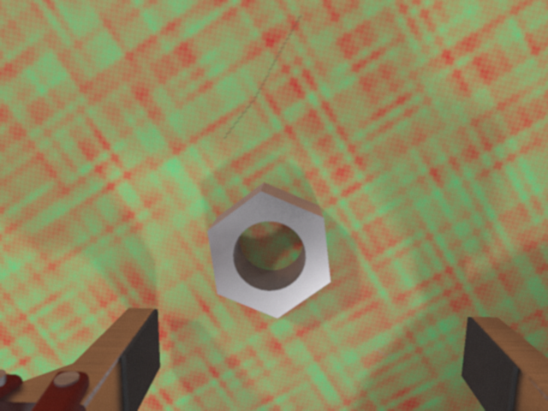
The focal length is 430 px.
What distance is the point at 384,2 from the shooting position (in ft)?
0.396

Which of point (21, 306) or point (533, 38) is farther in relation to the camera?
point (21, 306)

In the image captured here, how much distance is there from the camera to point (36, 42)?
0.412 feet

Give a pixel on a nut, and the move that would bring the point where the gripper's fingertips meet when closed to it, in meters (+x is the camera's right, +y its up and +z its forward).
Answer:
[256, 280], offset (-0.016, 0.018, 0.001)

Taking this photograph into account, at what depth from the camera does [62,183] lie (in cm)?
13.4

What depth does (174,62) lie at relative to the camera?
12.6 centimetres

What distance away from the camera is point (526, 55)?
0.402 ft

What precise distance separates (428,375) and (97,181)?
0.125 meters

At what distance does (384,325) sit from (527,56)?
0.300 feet

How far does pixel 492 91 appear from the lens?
125 mm

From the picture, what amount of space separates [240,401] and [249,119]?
0.095 metres

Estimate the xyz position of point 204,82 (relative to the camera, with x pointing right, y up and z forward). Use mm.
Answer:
(-21, 36, 126)

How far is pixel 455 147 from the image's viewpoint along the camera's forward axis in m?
0.128

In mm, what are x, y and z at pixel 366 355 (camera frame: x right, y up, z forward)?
(31, -50, 142)

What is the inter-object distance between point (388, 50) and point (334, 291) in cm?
7.5

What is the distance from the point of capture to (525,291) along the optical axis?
0.136 meters
